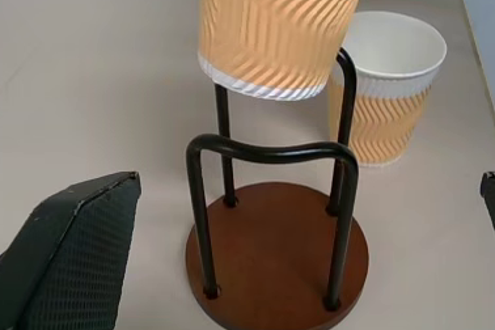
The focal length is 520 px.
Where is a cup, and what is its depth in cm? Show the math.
Pixel: (398, 53)
Edge pixels: (394, 13), (394, 160)
Size in the image = 160 - 13 = 147 px
True size: about 9.7 cm
Distance = focal length * true size / size in the image = 520 * 9.7 / 147 = 34.3 cm
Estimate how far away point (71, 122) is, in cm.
38.8
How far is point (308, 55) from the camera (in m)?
0.209
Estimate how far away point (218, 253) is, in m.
0.294
